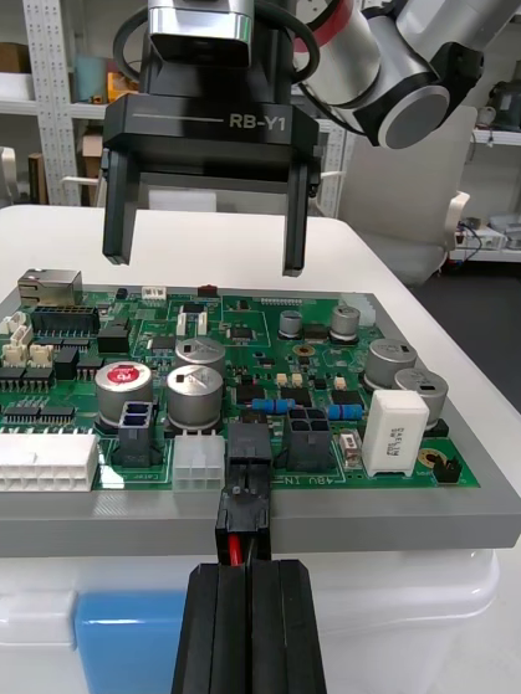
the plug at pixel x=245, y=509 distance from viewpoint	12 cm
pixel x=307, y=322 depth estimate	24 cm
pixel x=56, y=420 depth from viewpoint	16 cm
